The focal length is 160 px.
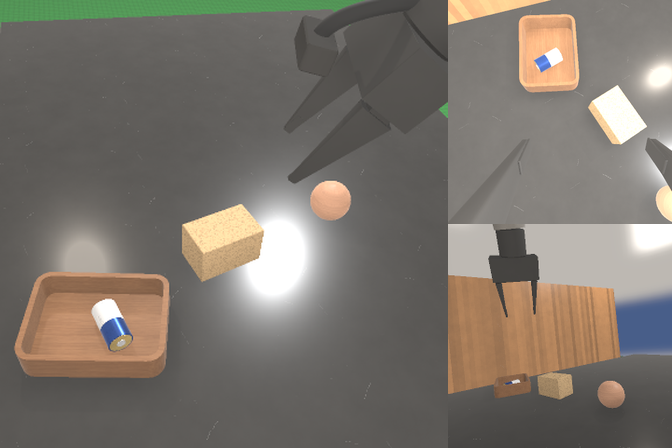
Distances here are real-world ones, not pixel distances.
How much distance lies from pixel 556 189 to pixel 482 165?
0.170 meters

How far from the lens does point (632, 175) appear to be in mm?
349

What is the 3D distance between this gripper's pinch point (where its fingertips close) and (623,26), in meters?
0.429

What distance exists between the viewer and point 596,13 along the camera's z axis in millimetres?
427

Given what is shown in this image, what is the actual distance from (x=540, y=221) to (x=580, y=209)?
8.8cm

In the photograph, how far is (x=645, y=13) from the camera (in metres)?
0.422

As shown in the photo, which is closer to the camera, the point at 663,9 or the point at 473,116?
the point at 473,116

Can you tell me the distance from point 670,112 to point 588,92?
0.679ft

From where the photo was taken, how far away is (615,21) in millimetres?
421

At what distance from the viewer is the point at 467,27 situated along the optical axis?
0.433 metres

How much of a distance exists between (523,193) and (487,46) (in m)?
0.361

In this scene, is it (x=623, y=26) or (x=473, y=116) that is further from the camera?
(x=623, y=26)

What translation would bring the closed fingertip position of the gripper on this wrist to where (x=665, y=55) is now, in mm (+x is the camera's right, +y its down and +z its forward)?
(256, -168, 293)

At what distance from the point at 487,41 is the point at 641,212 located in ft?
1.778

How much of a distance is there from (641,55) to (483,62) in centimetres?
40.1

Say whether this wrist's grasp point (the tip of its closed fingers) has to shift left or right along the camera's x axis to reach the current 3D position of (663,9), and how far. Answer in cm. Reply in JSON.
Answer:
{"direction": "right", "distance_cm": 26.7}

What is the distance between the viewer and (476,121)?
1.269 feet

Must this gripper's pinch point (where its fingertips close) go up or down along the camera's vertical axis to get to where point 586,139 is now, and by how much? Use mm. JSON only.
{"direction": "down", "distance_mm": 42}

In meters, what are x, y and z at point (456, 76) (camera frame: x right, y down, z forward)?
(-0.249, -0.085, 0.409)

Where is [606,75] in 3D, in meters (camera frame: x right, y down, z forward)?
(0.119, -0.091, 0.394)

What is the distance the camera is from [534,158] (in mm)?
366

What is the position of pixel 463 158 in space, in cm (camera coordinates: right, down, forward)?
(-21.1, 10.3, 37.3)

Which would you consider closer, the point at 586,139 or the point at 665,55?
the point at 586,139

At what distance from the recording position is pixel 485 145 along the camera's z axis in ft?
1.235

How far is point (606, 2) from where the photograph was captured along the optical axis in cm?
43.3
